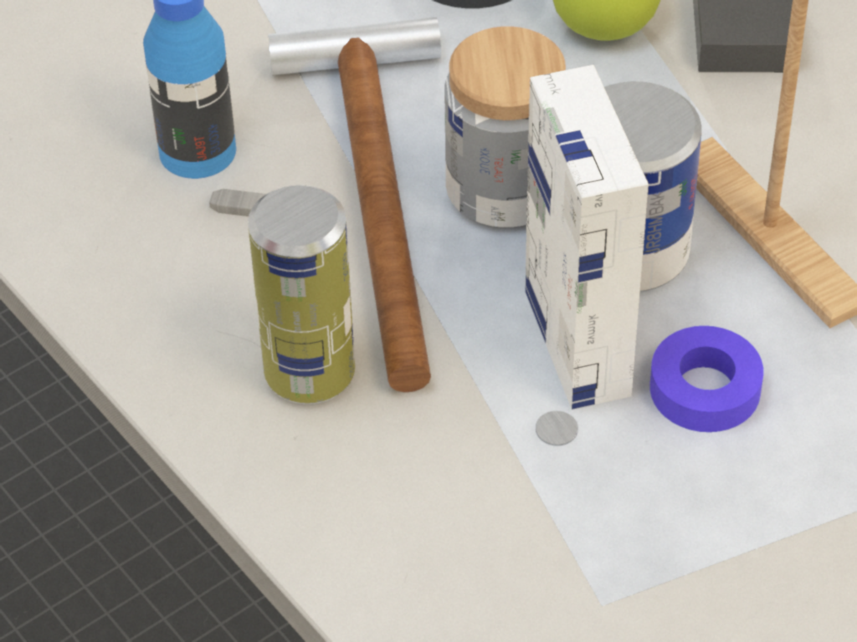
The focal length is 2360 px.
**does the jar seen at (493, 120) exceed 10 feet in distance from the camera**
no

**In three-dimensional space, how far apart are the jar seen at (493, 120) and the spot at pixel (723, 603)? Report lengths in feet. Roughly is fine. Say it as you would aloud.**
one foot

**i need the depth for the coin seen at (556, 428)
Report lengths in feet. Roughly is fine. Say it as you would aloud.**
four feet

